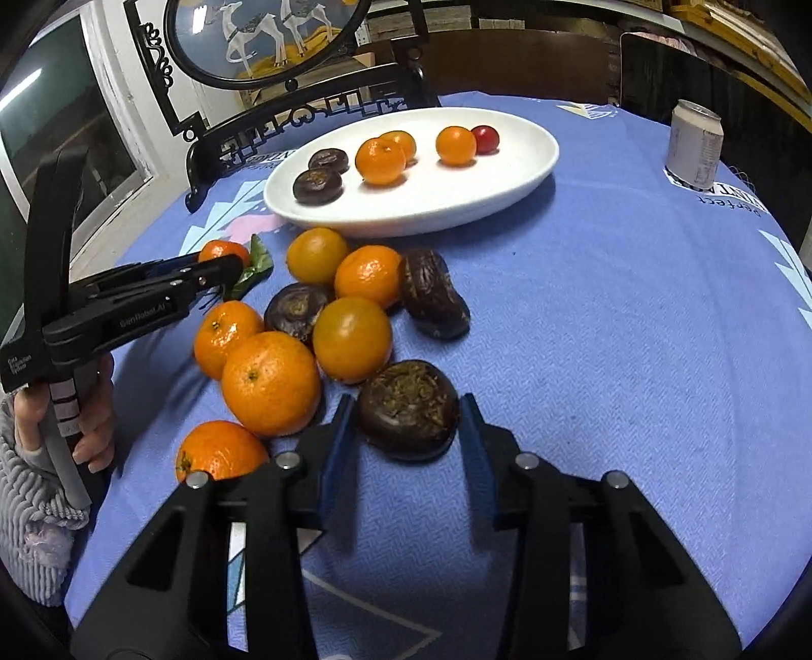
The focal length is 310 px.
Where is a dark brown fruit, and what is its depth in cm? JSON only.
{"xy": [407, 404], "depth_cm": 10.9}
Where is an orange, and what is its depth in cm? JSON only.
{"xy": [272, 381], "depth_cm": 11.1}
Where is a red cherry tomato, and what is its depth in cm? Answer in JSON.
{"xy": [486, 136], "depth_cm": 24.2}
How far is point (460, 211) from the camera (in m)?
0.161
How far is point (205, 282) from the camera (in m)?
0.158
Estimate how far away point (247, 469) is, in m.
0.099
